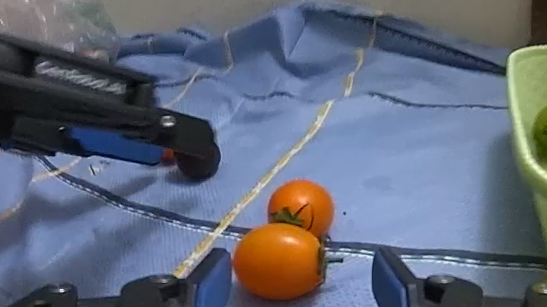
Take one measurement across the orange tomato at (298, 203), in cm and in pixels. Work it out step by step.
Physical size ≈ 2.8 cm
Edges: (272, 195), (333, 214)
Size in the image = √((333 − 272)² + (214 − 195)²) = 64 px
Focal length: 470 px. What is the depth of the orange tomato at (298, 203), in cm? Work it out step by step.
Distance from the camera = focal length × physical size ÷ size in the image = 470 × 2.8 ÷ 64 = 20.6 cm
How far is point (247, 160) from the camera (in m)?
0.29
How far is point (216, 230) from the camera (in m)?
0.23
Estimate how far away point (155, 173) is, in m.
0.29
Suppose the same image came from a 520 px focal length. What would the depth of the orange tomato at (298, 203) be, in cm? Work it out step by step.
Distance from the camera = focal length × physical size ÷ size in the image = 520 × 2.8 ÷ 64 = 22.8 cm
